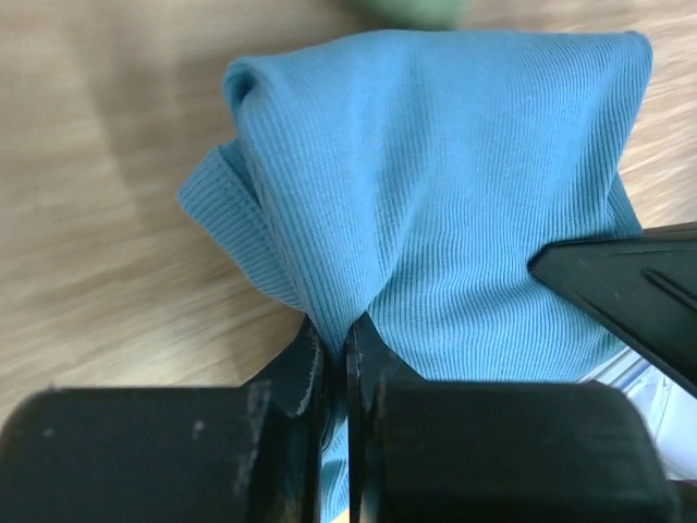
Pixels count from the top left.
Depth difference? the spot at pixel 578,69 vs. the spot at pixel 2,120.
Options: 1.6 cm | 3.5 cm | 7.7 cm
Answer: 3.5 cm
What's the range from the camera to the spot at pixel 344,44?
Options: 53.1 cm | 12.3 cm | 25.6 cm
Answer: 12.3 cm
how far away is the spot at pixel 110,191 from the camera in this shot
Options: 3.6 cm | 13.2 cm | 6.9 cm
Answer: 13.2 cm
Tell me the distance from the camera to the spot at pixel 319,234.
Options: 21.5 cm | 40.0 cm | 6.2 cm | 11.5 cm
Answer: 11.5 cm
Depth of the spot at pixel 170,28 from the viewer?
Options: 2.7 cm | 5.9 cm | 12.7 cm
Answer: 12.7 cm
How much distance separates the camera from the spot at pixel 382,157?
Options: 13.1 cm | 21.3 cm
Answer: 13.1 cm
Checking: how far is the spot at pixel 2,120 from the spot at pixel 110,191?
Options: 1.9 cm | 3.1 cm | 1.2 cm | 4.8 cm
Answer: 3.1 cm
